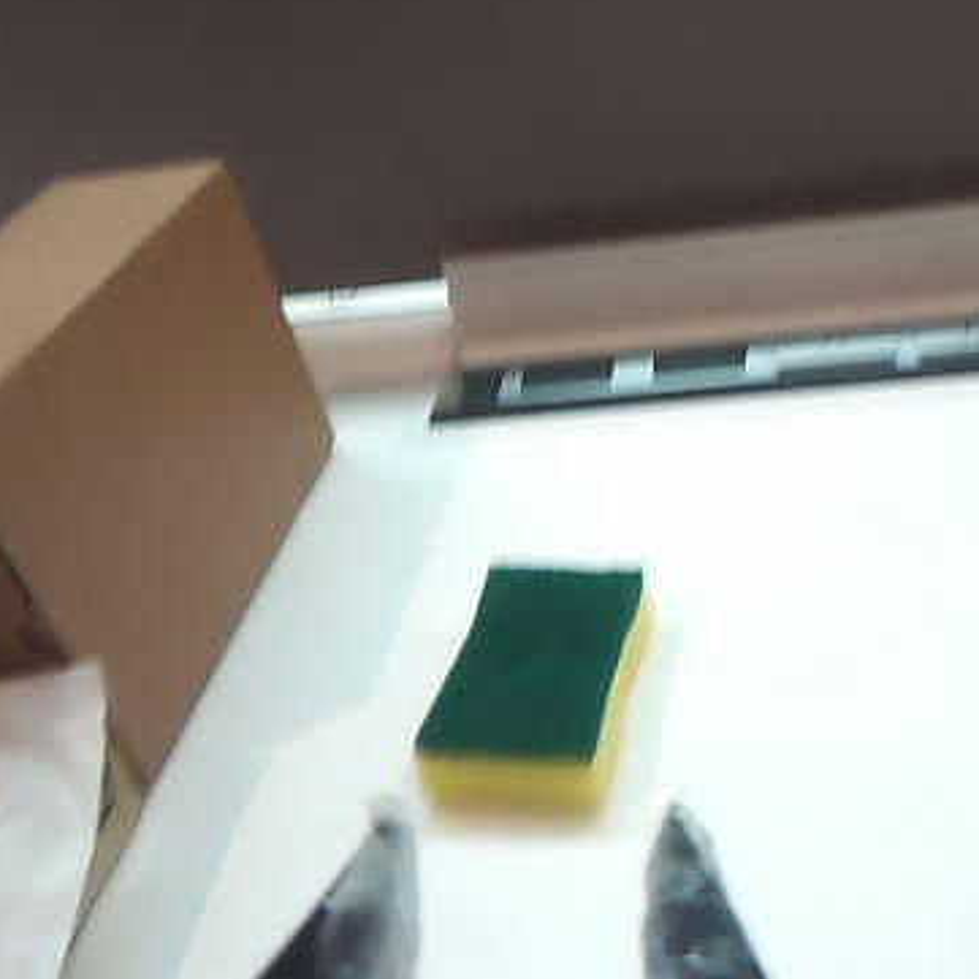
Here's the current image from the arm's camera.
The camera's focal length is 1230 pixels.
At full length, the sponge measures close to 10 cm.
The distance separating the sponge located at (x=538, y=684) and the box located at (x=58, y=446) is roughly 20 cm.
The span of the sponge from edge to edge is 7 cm.
The box is at a depth of 46 cm.
